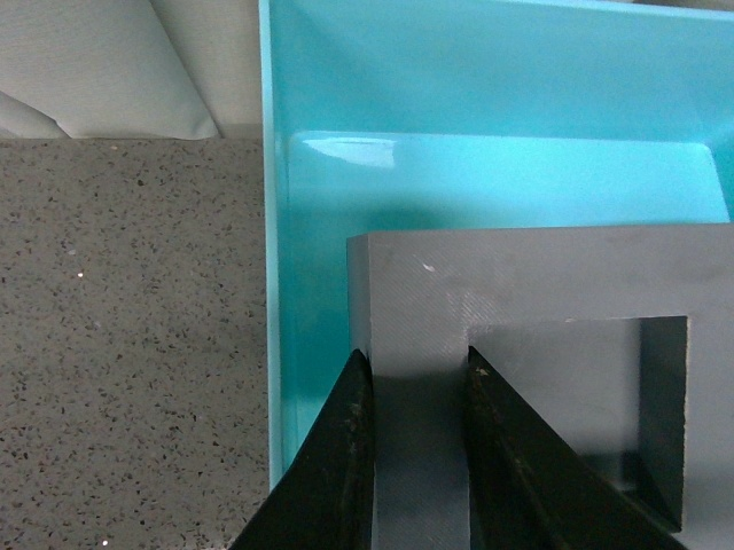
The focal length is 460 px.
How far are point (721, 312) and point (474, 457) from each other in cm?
6.5

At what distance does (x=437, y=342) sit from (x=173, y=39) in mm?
190

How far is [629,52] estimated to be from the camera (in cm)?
22.1

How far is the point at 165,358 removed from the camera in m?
0.231

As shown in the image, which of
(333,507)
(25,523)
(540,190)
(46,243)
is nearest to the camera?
(333,507)

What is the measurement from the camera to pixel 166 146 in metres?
0.260

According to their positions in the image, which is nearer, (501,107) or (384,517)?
(384,517)

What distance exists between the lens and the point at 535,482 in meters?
0.065

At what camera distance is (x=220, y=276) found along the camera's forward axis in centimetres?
24.6

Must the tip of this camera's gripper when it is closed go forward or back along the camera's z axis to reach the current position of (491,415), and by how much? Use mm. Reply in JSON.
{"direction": "back", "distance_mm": 22}

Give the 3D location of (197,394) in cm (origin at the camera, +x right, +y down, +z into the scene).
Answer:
(-8.5, 5.7, 23.0)

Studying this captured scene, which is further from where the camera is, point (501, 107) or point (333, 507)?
point (501, 107)

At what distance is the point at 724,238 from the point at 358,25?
15.8cm

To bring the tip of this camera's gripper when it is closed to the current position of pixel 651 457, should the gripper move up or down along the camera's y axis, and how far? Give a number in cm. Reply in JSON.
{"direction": "down", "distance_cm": 2.4}

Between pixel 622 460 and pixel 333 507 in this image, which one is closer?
pixel 333 507

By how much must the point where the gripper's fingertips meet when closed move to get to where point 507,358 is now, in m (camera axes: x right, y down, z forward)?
(0.022, -0.001, 0.004)

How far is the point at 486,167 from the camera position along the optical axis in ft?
0.938

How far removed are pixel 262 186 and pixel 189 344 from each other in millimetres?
96

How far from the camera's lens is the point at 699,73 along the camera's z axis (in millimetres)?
245

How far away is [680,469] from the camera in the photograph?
0.102 m

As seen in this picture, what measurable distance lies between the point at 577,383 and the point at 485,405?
0.131 ft

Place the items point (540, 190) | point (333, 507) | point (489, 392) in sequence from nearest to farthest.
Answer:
point (333, 507)
point (489, 392)
point (540, 190)

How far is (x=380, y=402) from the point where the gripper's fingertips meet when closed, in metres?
0.015

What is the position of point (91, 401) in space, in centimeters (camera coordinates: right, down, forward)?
(-13.4, 5.8, 22.1)

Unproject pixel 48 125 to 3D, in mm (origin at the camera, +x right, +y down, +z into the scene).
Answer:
(-170, -84, 243)

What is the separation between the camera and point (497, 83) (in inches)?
9.29

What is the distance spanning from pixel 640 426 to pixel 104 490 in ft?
0.734
